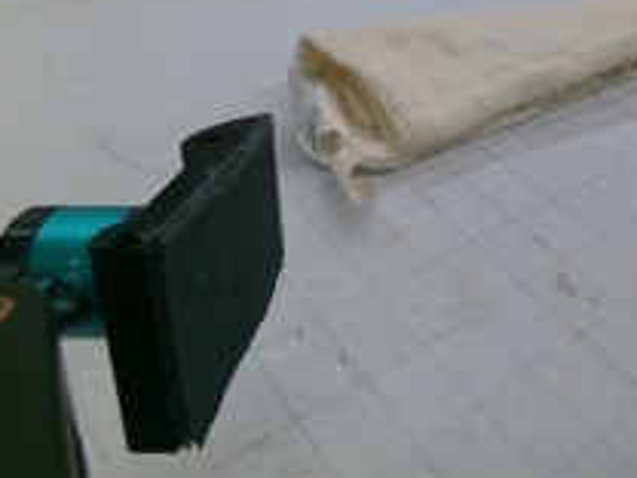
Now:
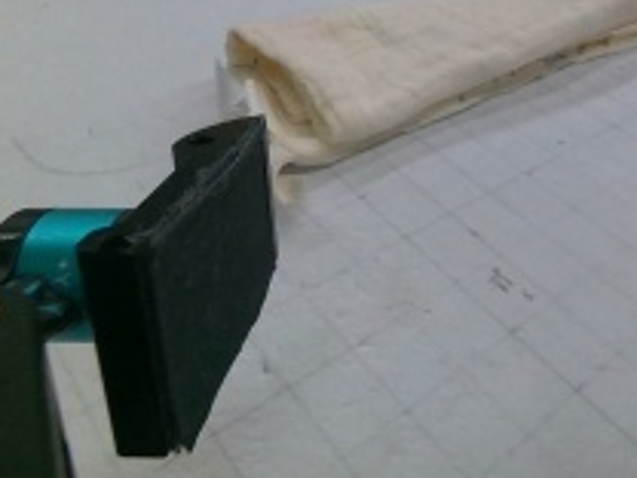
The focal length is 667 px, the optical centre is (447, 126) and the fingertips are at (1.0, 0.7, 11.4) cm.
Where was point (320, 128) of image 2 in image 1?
[388, 133]
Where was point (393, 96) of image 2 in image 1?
[458, 104]
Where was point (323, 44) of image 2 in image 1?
[389, 53]
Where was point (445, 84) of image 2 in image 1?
[508, 94]
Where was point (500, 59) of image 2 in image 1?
[561, 72]
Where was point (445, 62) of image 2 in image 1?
[508, 73]
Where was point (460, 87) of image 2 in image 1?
[522, 98]
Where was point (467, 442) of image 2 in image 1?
[539, 439]
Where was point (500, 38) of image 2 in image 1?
[560, 51]
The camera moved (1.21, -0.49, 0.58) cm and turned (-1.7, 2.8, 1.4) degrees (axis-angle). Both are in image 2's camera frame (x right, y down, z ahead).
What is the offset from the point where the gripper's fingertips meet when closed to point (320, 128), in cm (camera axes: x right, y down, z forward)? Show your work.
In image 1: (388, 133)
Lens distortion: small
Without the rotation = (388, 133) rotated by (1.7, -2.8, -1.4) degrees = (355, 115)
Shift in x = 355 - 320 = 35 px
Pixels from centre = 355 - 447 = -92 px
Depth = (focal length * move right - pixels from centre * move ahead) / shift = (667 * 1.21 - (-92) * 0.58) / 35 = (807.07 - (-53.36)) / 35 = 860.43 / 35 = 24.6 cm
Right of the camera = (x - centre x) * depth / focal length = (320 - 447) * 24.6 / 667 = -4.7 cm
Down from the camera = (y - centre y) * depth / focal length = (128 - 126) * 24.6 / 667 = 0.1 cm
From the fingertips = (right, down, depth) - fingertips = (-4.7, 0.1, 24.6) - (1.0, 0.7, 11.4) = (-5.7, -0.6, 13.2) cm
If I closed now, would that point be between the fingertips? no
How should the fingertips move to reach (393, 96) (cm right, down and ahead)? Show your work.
In image 1: (458, 104)
Lens distortion: small
Without the rotation = (458, 104) rotated by (1.7, -2.8, -1.4) degrees = (425, 84)
Shift in x = 425 - 393 = 32 px
Pixels from centre = 425 - 447 = -22 px
Depth = (focal length * move right - pixels from centre * move ahead) / shift = (667 * 1.21 - (-22) * 0.58) / 32 = (807.07 - (-12.76)) / 32 = 819.83 / 32 = 25.6 cm
Right of the camera = (x - centre x) * depth / focal length = (393 - 447) * 25.6 / 667 = -2.1 cm
Down from the camera = (y - centre y) * depth / focal length = (96 - 126) * 25.6 / 667 = -1.2 cm
From the fingertips = (right, down, depth) - fingertips = (-2.1, -1.2, 25.6) - (1.0, 0.7, 11.4) = (-3.1, -1.9, 14.2) cm
If I closed now, would that point be between the fingertips? no
